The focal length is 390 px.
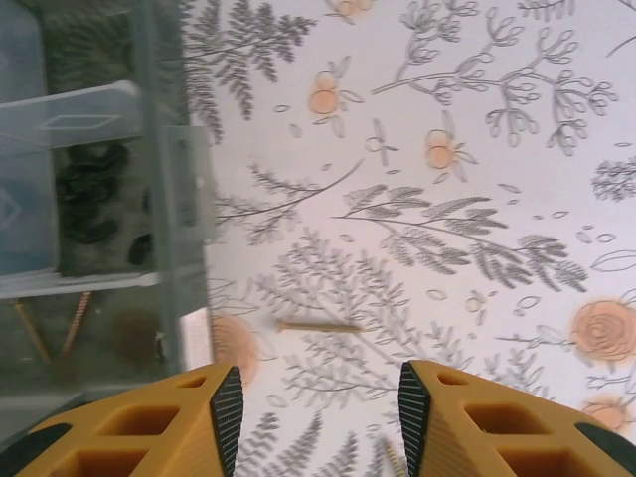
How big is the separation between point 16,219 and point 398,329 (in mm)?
176

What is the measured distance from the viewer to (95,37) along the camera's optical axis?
0.623 ft

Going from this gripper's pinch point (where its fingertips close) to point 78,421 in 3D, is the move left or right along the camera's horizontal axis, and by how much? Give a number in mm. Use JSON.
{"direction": "left", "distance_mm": 40}

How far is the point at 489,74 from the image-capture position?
6.74 inches

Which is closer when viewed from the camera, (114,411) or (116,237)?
(114,411)

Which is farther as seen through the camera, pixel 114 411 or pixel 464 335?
pixel 464 335

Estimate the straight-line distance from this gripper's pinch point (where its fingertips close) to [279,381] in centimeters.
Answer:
9.9

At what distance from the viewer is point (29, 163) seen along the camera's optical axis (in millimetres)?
178

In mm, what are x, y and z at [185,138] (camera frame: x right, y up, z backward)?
(-49, 37, -144)

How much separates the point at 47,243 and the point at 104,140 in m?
0.057

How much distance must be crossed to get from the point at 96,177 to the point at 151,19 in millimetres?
83

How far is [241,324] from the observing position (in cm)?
18.6

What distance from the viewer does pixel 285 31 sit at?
18.1cm

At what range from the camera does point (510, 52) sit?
17.0 centimetres

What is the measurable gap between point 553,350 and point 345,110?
0.463 ft

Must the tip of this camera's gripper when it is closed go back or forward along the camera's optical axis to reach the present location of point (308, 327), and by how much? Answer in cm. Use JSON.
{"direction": "forward", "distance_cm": 8.9}

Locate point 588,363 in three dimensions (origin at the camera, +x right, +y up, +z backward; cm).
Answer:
(11.8, -5.5, -16.9)

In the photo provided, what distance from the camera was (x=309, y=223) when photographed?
0.596ft

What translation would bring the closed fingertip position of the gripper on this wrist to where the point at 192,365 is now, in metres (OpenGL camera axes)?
(-0.049, -0.015, -0.056)

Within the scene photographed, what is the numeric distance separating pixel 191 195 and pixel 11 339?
0.140m

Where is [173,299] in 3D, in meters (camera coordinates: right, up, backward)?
(-0.052, -0.022, -0.140)

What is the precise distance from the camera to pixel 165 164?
140mm

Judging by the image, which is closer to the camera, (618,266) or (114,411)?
(114,411)

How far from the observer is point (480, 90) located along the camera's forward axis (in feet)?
0.563

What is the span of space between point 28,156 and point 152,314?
0.092m
